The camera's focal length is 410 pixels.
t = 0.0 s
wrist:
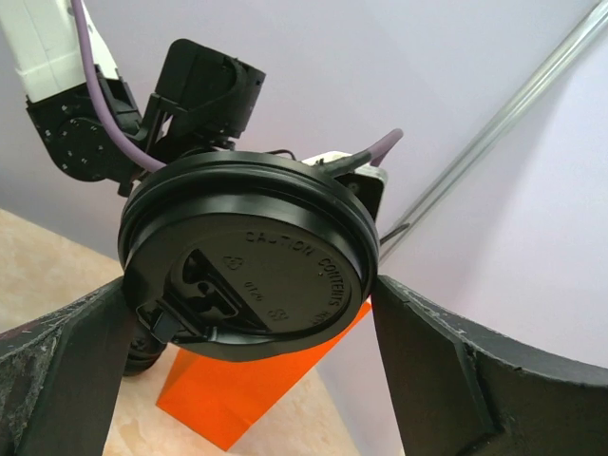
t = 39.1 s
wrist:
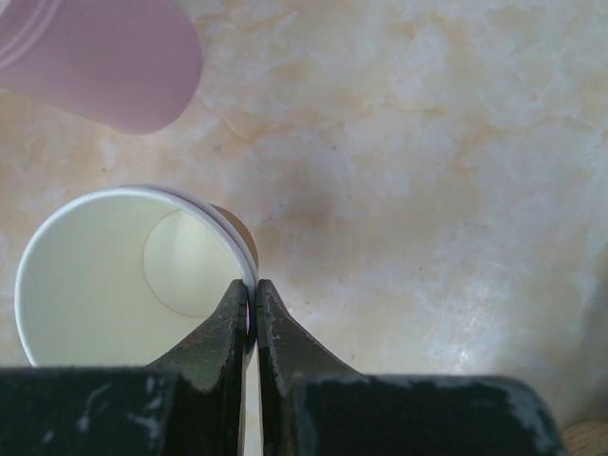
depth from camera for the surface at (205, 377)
Roughly 2.6 in.
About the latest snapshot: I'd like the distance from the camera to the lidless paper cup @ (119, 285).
The lidless paper cup @ (119, 285) sits about 7.2 in away.
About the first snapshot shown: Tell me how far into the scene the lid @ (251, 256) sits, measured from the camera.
Approximately 4.8 in.
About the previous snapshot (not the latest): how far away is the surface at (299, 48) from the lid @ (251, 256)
About 24.8 in.
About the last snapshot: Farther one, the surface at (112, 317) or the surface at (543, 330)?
the surface at (543, 330)
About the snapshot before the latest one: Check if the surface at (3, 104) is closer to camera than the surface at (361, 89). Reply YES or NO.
YES
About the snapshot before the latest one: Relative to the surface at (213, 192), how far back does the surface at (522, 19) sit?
Close to 27.2 in.
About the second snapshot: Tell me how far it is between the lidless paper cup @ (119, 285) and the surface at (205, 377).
5.3 in or so.
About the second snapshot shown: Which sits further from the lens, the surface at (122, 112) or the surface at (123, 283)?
The surface at (122, 112) is the more distant one.
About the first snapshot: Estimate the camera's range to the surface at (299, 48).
Looks like 26.5 in.
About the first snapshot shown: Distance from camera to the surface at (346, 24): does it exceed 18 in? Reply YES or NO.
YES
